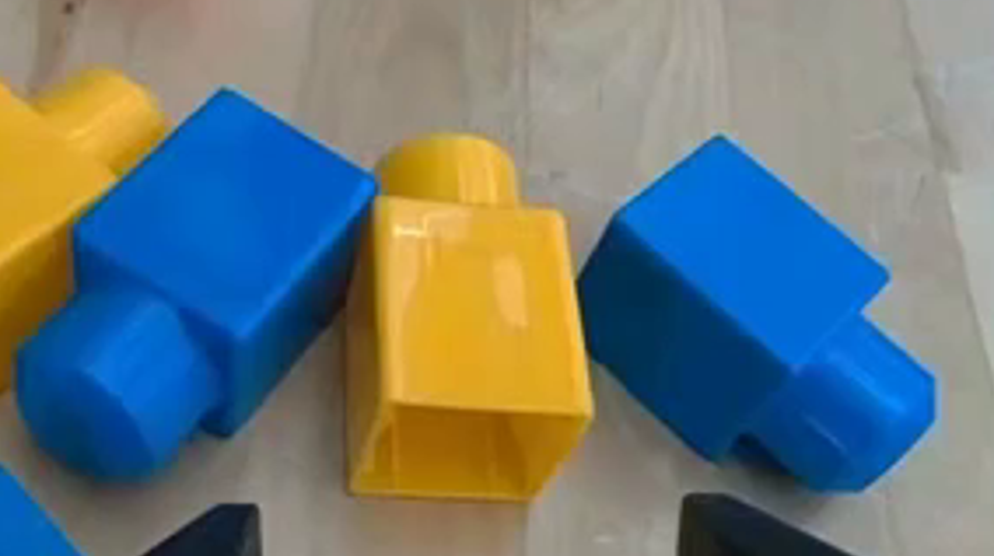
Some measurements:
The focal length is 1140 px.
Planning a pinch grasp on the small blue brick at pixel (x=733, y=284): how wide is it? 5.8 cm wide.
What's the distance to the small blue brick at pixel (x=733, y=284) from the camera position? Roughly 17.8 cm from the viewpoint.
